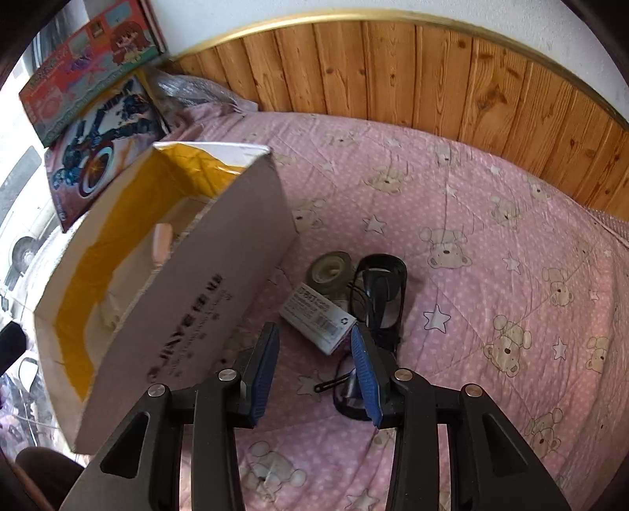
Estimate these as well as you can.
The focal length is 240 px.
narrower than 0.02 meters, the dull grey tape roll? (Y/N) N
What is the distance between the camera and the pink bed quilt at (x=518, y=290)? ~0.201 meters
